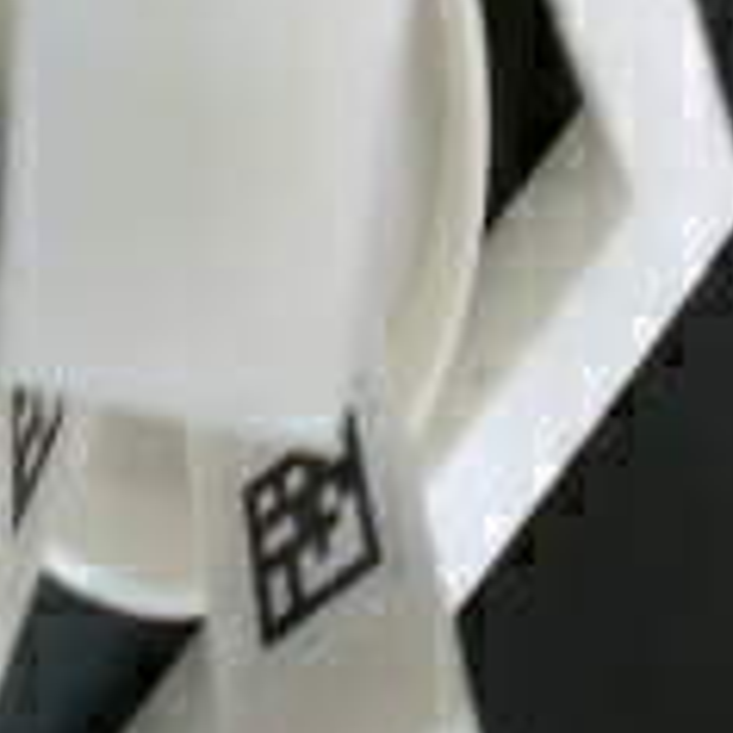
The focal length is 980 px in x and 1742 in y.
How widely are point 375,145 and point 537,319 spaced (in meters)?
0.099

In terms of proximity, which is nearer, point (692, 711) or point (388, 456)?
point (388, 456)

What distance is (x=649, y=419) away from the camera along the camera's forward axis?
0.794 feet

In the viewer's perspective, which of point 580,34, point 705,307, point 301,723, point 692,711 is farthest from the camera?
point 692,711

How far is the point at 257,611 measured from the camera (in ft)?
0.508

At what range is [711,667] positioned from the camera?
27.3 cm

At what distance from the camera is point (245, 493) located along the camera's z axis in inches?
6.47

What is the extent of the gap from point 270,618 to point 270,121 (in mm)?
66

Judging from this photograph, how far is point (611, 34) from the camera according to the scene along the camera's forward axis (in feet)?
0.576

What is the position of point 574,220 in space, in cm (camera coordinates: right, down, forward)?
(4.2, -1.7, 19.7)

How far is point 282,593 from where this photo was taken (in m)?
0.155

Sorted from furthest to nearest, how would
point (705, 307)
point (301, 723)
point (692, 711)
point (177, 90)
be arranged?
point (692, 711), point (705, 307), point (301, 723), point (177, 90)

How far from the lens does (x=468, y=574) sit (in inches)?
8.10

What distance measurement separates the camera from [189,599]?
19.2 cm

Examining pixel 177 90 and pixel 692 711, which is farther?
pixel 692 711

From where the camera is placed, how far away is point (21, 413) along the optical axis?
5.37 inches

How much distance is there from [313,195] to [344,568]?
0.060 meters

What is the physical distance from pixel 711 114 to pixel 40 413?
123 millimetres

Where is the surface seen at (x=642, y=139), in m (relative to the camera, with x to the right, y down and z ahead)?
(0.053, -0.025, 0.184)

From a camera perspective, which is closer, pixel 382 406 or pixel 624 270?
pixel 382 406

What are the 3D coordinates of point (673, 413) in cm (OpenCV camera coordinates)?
(7.8, 0.7, 24.3)

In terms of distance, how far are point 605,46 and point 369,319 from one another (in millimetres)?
52

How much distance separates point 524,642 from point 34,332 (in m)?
0.178
